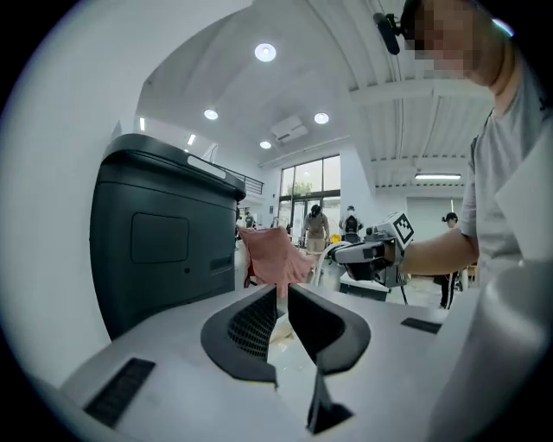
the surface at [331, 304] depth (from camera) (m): 0.068
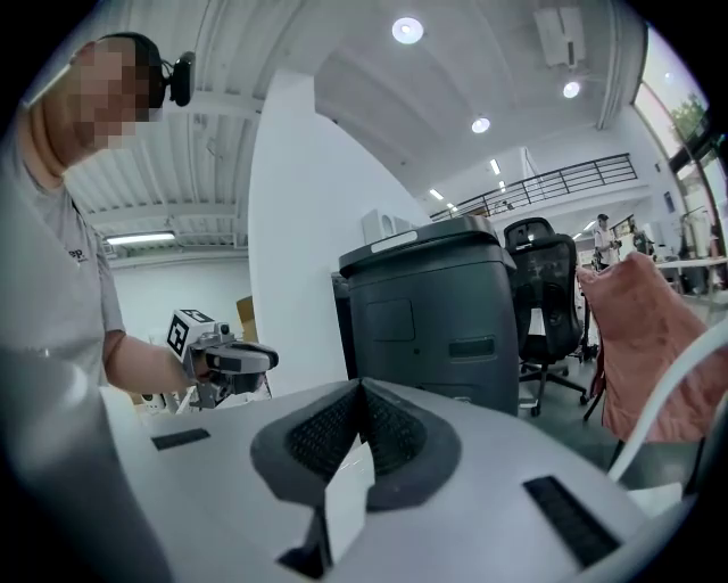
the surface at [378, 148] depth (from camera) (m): 3.824
